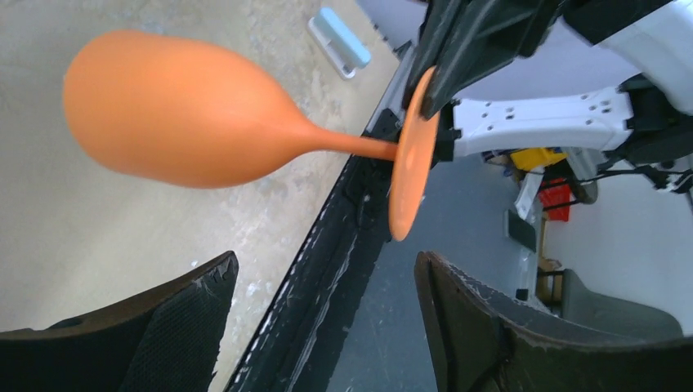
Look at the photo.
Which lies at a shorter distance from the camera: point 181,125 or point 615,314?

Point 181,125.

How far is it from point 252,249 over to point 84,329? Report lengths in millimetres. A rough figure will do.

339 millimetres.

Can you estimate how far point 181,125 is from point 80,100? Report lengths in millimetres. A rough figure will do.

51 millimetres.

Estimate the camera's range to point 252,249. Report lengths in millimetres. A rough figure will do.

402 millimetres.

